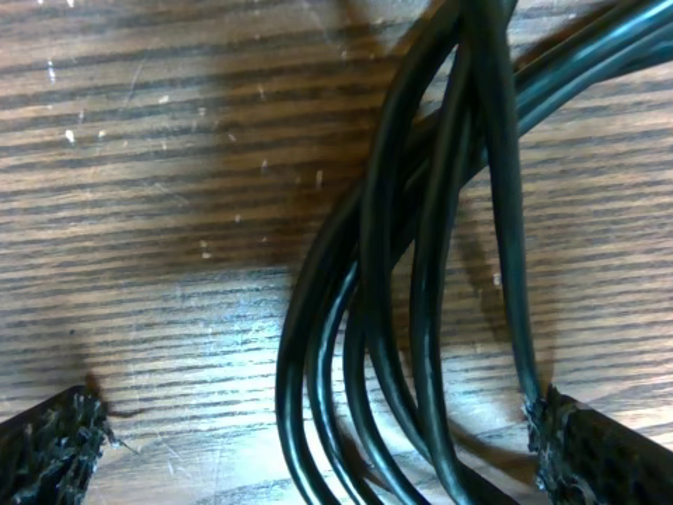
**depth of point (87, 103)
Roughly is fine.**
Approx. 0.07 m.

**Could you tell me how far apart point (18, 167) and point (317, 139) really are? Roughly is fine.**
Approx. 0.05 m.

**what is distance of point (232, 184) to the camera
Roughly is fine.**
Approx. 0.08 m.

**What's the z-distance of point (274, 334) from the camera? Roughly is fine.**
Approx. 0.09 m.

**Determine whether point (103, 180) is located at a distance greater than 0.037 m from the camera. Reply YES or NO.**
YES.

